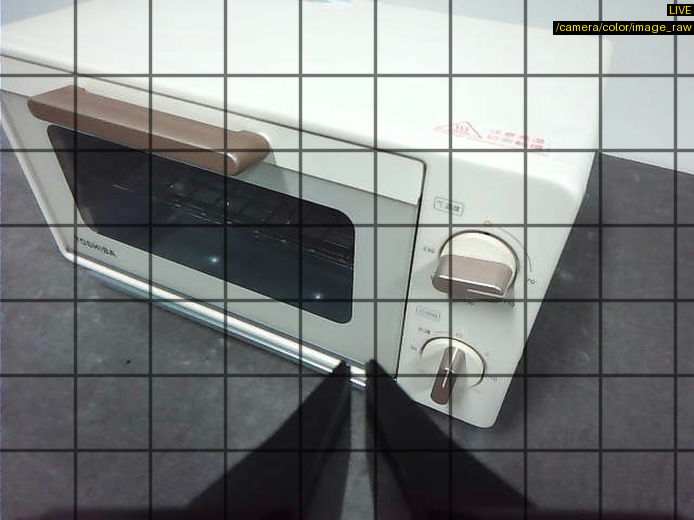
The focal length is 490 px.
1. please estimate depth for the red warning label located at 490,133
219 millimeters
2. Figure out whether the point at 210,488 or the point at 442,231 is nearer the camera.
The point at 210,488
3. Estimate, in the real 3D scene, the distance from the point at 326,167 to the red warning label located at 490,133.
77 millimeters
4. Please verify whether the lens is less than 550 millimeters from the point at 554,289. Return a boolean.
True
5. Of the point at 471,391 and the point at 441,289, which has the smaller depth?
The point at 441,289
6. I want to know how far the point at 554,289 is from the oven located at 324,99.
299 millimeters
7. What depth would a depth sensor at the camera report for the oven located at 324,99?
242 millimeters
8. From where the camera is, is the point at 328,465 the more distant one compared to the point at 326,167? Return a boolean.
False
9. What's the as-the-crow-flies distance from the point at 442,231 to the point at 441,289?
27 millimeters
